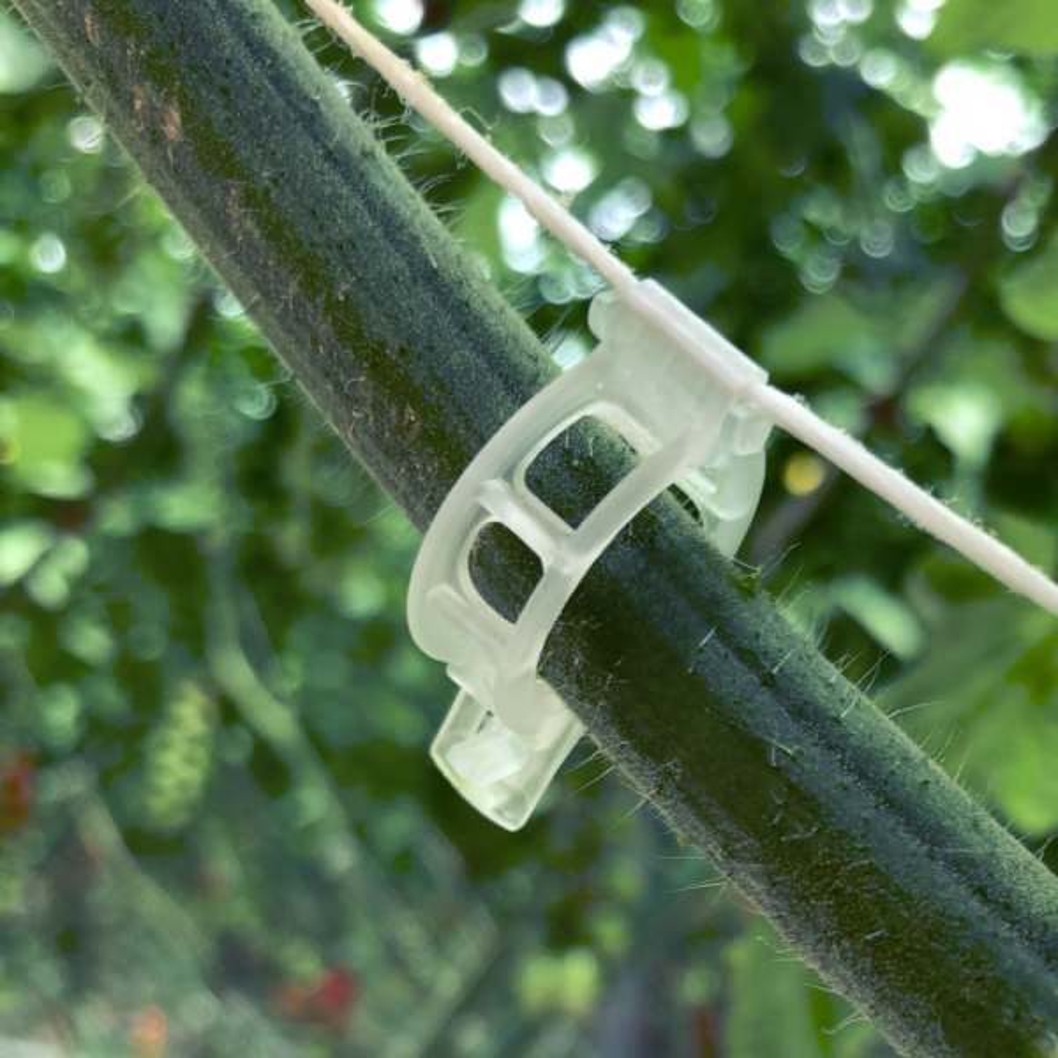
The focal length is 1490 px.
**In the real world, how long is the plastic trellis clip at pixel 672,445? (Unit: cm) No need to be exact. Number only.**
3

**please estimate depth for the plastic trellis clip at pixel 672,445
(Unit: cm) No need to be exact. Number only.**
9

